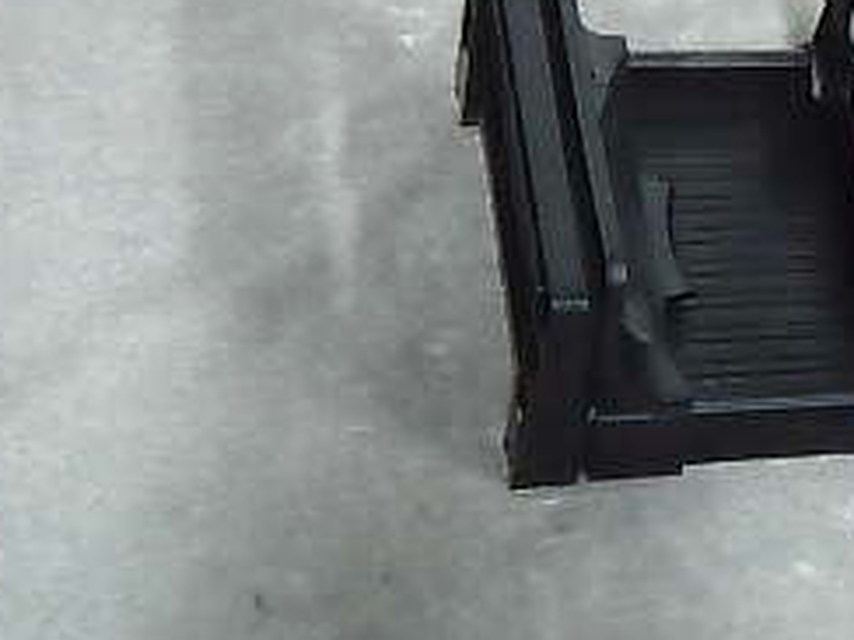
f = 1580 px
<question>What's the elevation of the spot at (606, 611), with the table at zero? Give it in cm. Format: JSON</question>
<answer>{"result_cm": 0.0}</answer>
